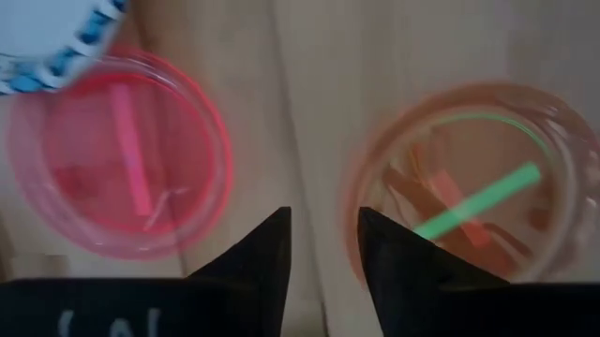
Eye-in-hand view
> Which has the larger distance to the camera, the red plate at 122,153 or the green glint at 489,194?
Looks like the red plate.
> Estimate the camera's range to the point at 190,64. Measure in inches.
8.4 in.
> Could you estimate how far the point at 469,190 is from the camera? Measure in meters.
The depth is 0.192 m.
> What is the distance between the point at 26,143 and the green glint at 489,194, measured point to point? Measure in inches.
About 12.9 in apart.
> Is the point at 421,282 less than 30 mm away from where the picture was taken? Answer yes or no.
No
